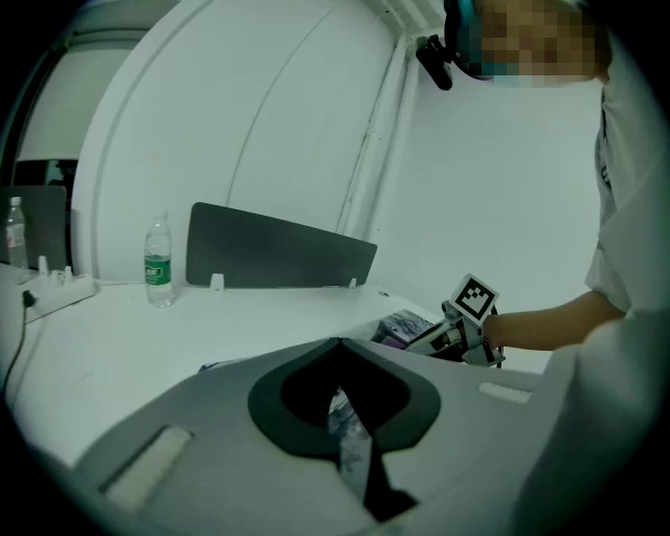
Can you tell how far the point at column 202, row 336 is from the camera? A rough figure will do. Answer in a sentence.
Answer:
Looking through the camera, the point at column 202, row 336 is about 10 in away.
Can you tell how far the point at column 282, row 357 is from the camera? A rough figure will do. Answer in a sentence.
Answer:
Looking through the camera, the point at column 282, row 357 is about 3 in away.
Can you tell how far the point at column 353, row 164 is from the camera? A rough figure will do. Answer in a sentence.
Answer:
Looking through the camera, the point at column 353, row 164 is about 29 in away.
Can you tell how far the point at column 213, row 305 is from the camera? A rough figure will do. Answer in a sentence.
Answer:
Looking through the camera, the point at column 213, row 305 is about 14 in away.
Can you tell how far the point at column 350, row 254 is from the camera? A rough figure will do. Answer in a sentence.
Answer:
Looking through the camera, the point at column 350, row 254 is about 29 in away.
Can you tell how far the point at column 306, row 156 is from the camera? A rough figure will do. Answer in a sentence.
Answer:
Looking through the camera, the point at column 306, row 156 is about 22 in away.
